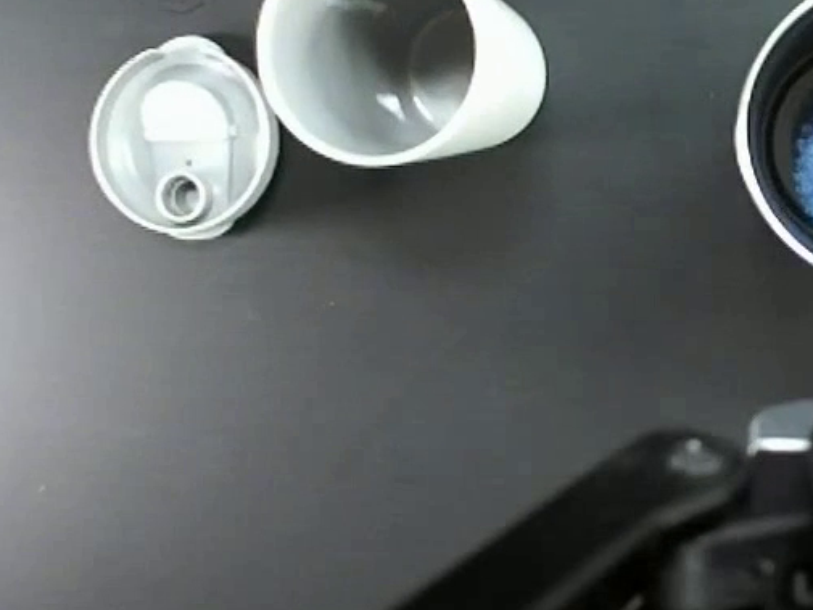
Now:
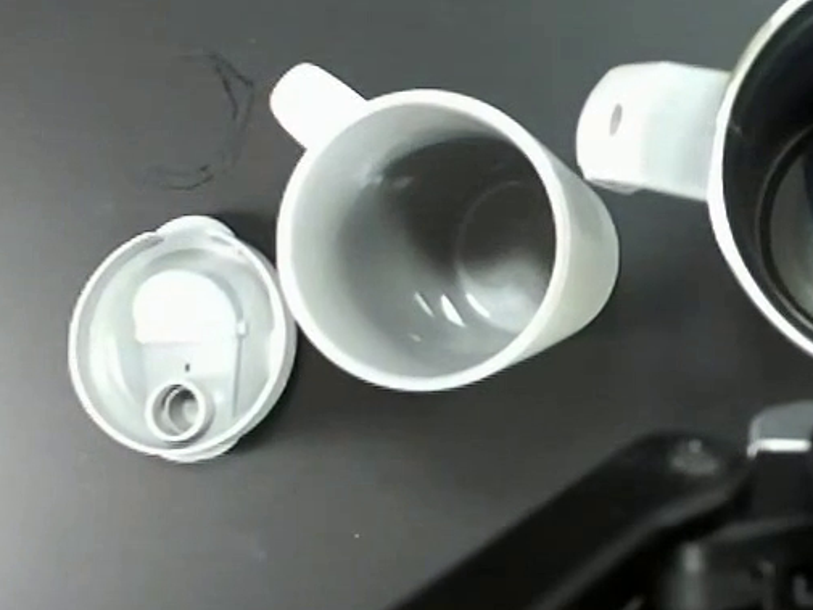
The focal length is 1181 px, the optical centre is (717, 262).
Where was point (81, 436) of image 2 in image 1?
[100, 219]
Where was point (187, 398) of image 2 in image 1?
[190, 188]
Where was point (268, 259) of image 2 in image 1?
[252, 71]
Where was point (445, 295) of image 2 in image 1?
[397, 98]
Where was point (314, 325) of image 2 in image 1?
[288, 112]
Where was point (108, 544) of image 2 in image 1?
[128, 309]
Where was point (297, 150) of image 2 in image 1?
out of view
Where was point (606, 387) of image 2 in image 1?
[535, 184]
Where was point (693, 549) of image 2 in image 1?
on the gripper
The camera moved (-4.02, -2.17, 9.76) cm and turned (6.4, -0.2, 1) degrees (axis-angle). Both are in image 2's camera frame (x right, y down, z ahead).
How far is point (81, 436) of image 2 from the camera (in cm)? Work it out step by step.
Same point in image 1: (100, 219)
Lens distortion: small
Without the rotation = (100, 219) rotated by (-6.4, 0.2, -1) degrees = (104, 362)
Disparity in y = 362 − 436 = -74 px
Pixels from centre = 362 − 262 = 100 px
Depth = (focal length × move down − pixels from centre × move ahead) ÷ disparity = (1181 × (-2.17) − 100 × 9.76) ÷ (-74) = (-2562.77 − 976) ÷ (-74) = -3538.77 ÷ (-74) = 47.8 cm
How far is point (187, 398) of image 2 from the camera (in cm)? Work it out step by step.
Same point in image 1: (190, 188)
Lens distortion: small
Without the rotation = (190, 188) rotated by (-6.4, 0.2, -1) degrees = (195, 329)
Disparity in y = 329 − 398 = -69 px
Pixels from centre = 329 − 262 = 67 px
Depth = (focal length × move down − pixels from centre × move ahead) ÷ disparity = (1181 × (-2.17) − 67 × 9.76) ÷ (-69) = (-2562.77 − 653.92) ÷ (-69) = -3216.69 ÷ (-69) = 46.6 cm
